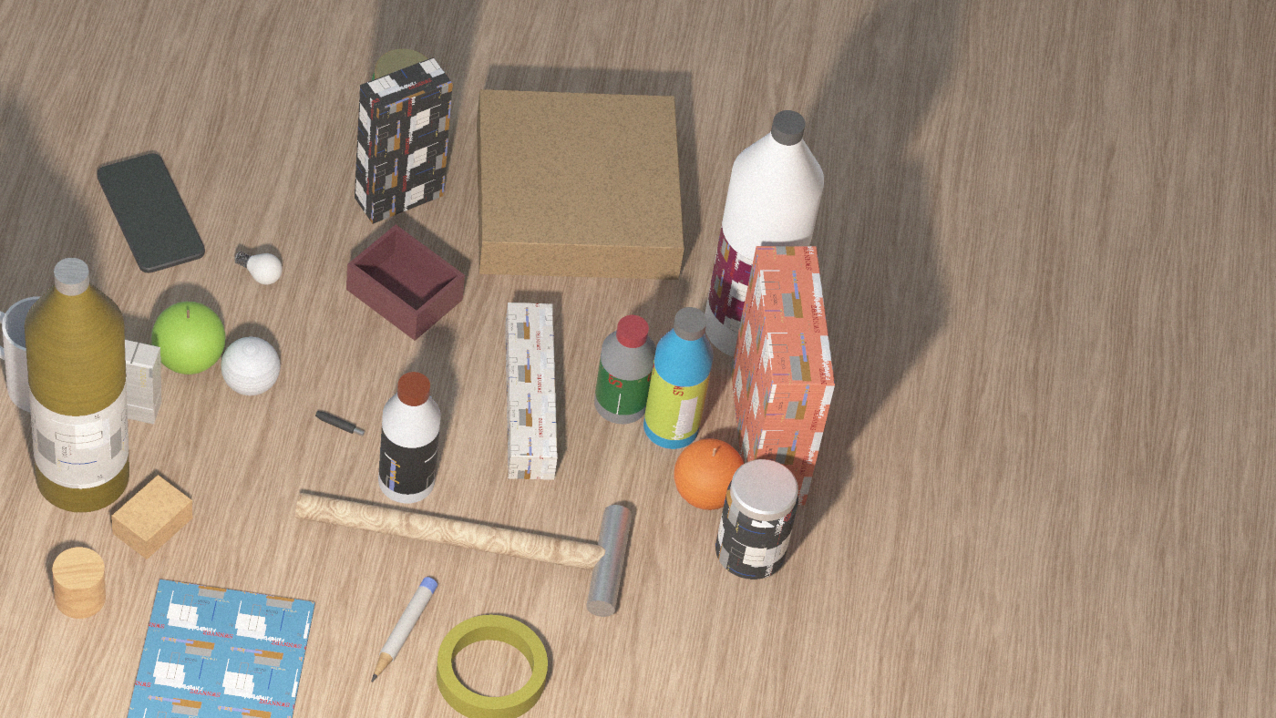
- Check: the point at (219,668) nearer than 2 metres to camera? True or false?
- false
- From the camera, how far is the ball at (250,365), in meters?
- about 3.23 metres
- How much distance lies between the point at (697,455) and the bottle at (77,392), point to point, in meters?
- about 0.59 metres
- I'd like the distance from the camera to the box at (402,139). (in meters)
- about 3.33 metres
